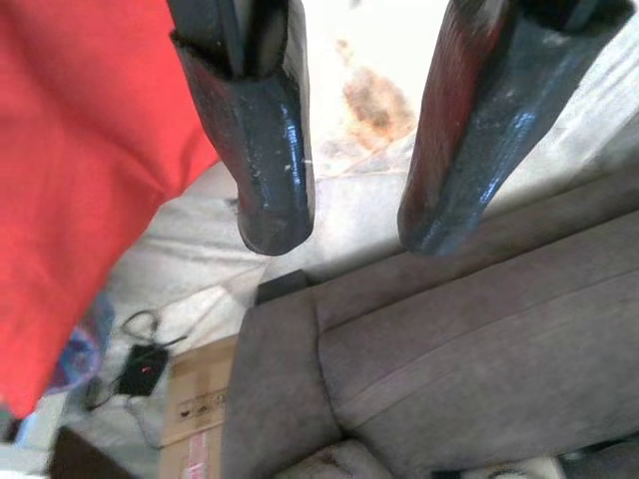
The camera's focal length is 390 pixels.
Out of pixel 368,127 and pixel 42,172, the one further from the camera is pixel 368,127.
Out of pixel 461,229 and pixel 152,239, the one further from the camera is pixel 152,239.
Out of pixel 404,221 and pixel 600,72, the one further from the camera is pixel 600,72.
Pixel 610,293 appears at a camera distance of 24.5 inches.
The distance of pixel 610,293 from pixel 600,72 is about 17.2 inches.
The distance from pixel 152,239 to pixel 461,229 is 33.8 inches.
